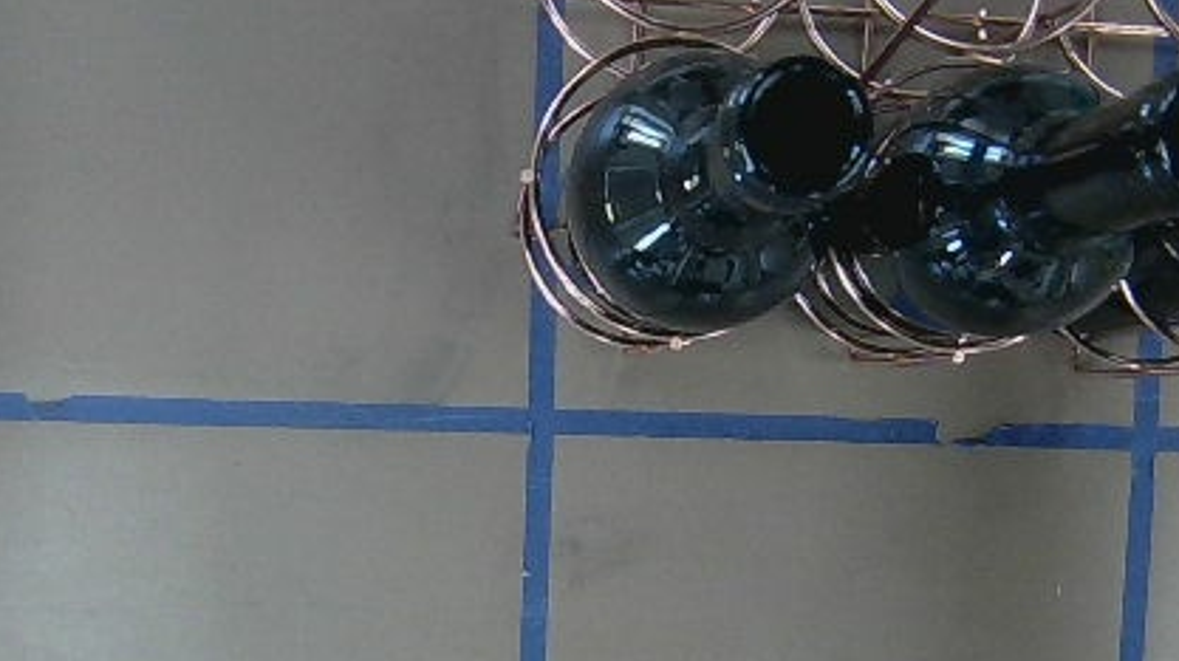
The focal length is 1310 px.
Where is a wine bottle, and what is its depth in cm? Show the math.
Location: (1007, 241)
Endpoints: (983, 74), (1124, 268)
Size in the image = sqrt((1124 - 983)^2 + (268 - 74)^2) = 240 px
Actual size ≈ 6.1 cm
Depth = focal length * actual size / size in the image = 1310 * 6.1 / 240 = 33.3 cm
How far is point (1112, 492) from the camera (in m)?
0.516
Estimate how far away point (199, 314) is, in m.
0.484
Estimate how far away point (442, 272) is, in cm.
49.0
